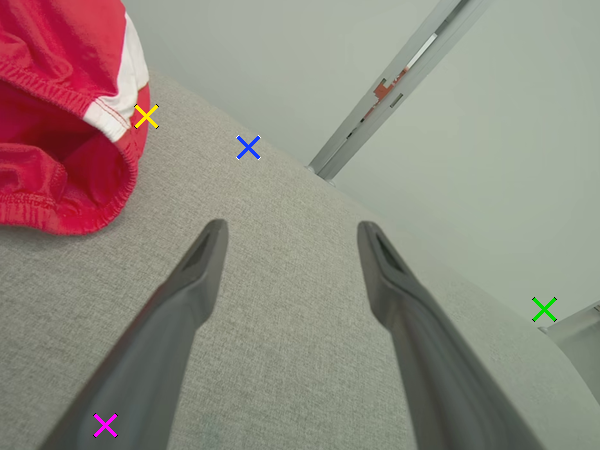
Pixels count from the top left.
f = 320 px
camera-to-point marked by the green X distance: 42.0 inches
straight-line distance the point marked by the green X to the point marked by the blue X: 46.0 inches
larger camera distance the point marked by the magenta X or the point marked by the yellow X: the point marked by the yellow X
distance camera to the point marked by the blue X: 15.4 inches
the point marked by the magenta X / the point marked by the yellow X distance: 8.3 inches
